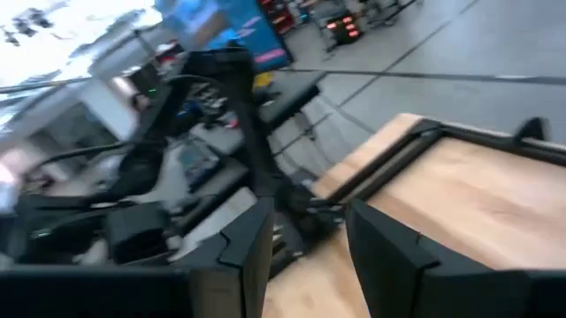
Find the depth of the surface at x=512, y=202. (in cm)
It's roughly 44.6 centimetres from the lens.
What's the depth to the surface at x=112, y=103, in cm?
It's about 442.4 centimetres away.
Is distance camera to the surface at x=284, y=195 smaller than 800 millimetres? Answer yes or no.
Yes
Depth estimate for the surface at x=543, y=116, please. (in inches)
62.8 inches, roughly.
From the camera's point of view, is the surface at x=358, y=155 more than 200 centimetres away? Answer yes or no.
No
